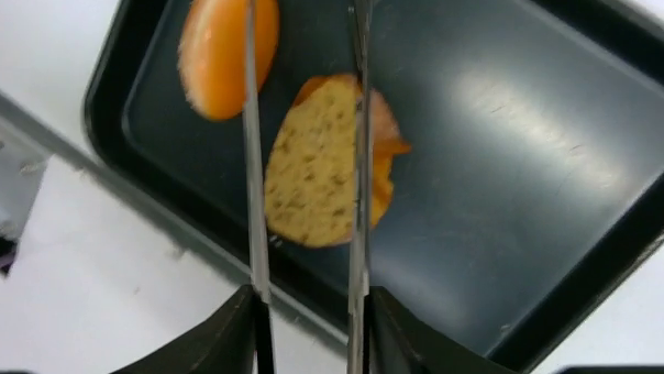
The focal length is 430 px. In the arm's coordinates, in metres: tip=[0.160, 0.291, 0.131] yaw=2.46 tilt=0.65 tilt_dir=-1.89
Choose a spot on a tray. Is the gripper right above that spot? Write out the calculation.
Tray: at (518, 78)
Spot straight below the gripper: (366, 214)
Offset right in the picture ≈ 0.082 m
Offset up in the picture ≈ 0.080 m
Picture right, in the arm's axes = (cos(yaw), sin(yaw)) = (cos(2.46), sin(2.46)) = (-0.777, 0.630)
Picture up, in the arm's axes = (-sin(yaw), cos(yaw)) = (-0.630, -0.777)
Move = offset right * picture right + offset up * picture up = 0.082 * (-0.777, 0.630) + 0.080 * (-0.630, -0.777) = (-0.114, -0.010) m
New position = tip + move = (0.160, 0.291) + (-0.114, -0.010) = (0.046, 0.281) m
Distance to move = sqrt((-0.114)^2 + (-0.010)^2) = 0.114 m
Lined up (within 0.02 m)? 0.114 >= 0.02, so no
